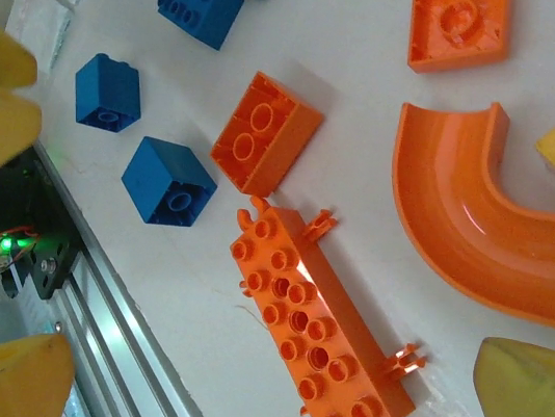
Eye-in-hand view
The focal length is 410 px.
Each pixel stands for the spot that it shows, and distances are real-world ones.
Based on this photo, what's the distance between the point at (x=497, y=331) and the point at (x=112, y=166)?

26.8 cm

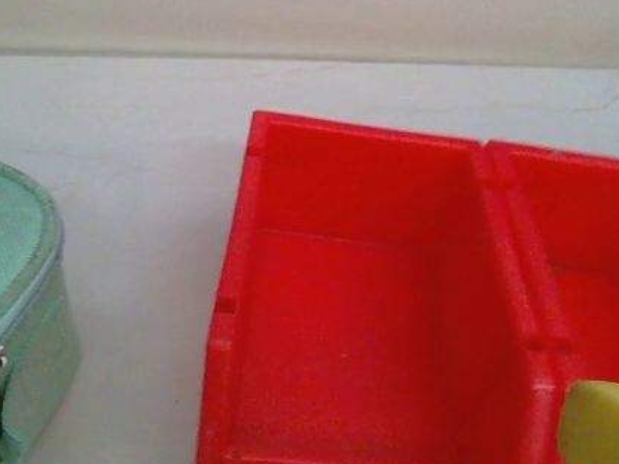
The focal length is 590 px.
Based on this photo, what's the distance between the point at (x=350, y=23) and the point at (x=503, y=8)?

13.7 cm

